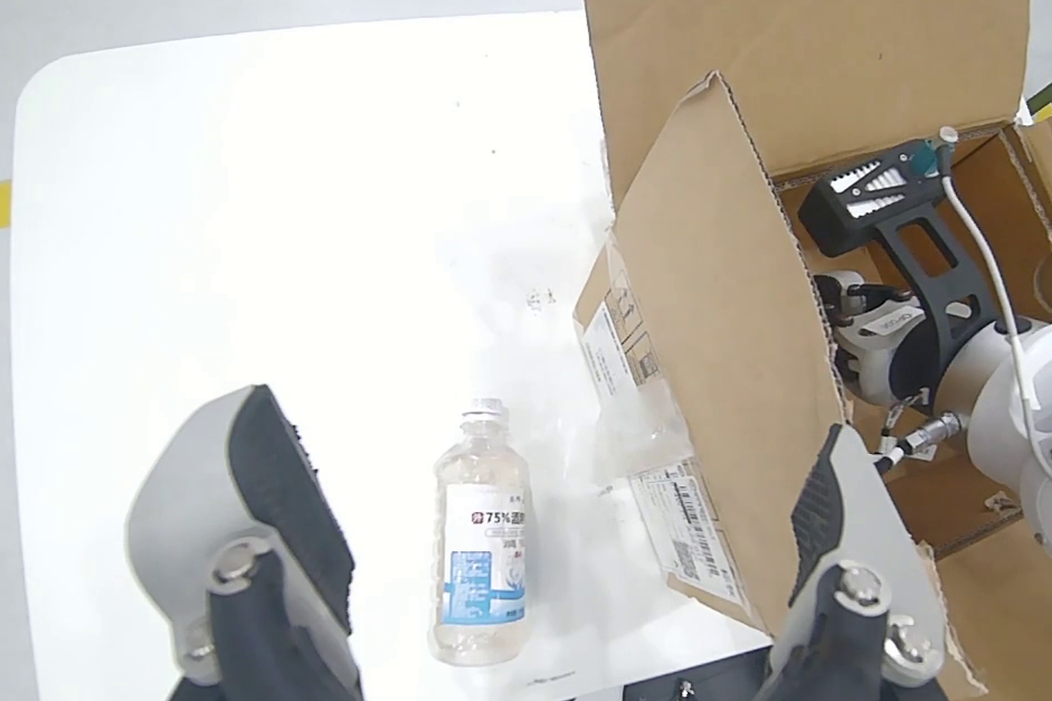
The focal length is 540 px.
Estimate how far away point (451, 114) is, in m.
0.47
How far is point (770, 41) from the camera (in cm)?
25.5
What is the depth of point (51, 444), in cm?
37.8
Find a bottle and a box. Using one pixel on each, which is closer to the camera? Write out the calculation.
Bottle: at (482, 479), depth ≈ 37.1 cm
Box: at (750, 65), depth ≈ 25.8 cm
Compare the depths: 25.8 < 37.1
Closer: box
